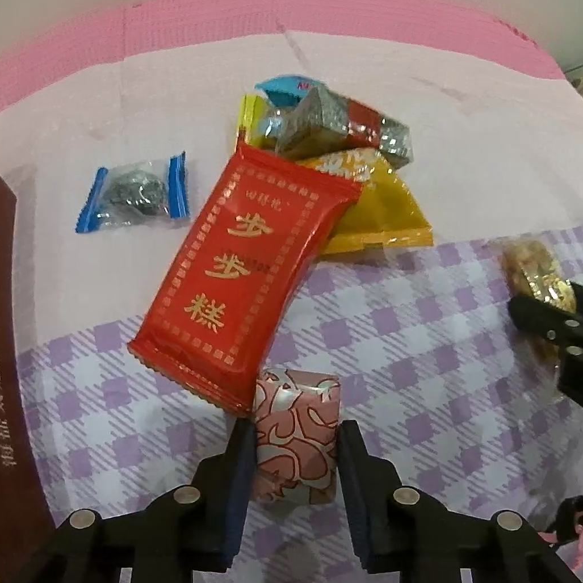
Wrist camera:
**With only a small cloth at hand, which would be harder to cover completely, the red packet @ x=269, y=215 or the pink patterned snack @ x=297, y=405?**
the red packet

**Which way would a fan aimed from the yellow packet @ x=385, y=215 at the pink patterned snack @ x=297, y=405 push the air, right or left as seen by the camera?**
left

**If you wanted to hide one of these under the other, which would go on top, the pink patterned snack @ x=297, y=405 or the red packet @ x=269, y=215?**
the red packet

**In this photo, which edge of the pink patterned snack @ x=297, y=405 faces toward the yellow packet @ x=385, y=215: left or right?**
right

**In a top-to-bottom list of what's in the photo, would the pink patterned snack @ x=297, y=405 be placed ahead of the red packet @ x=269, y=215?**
no

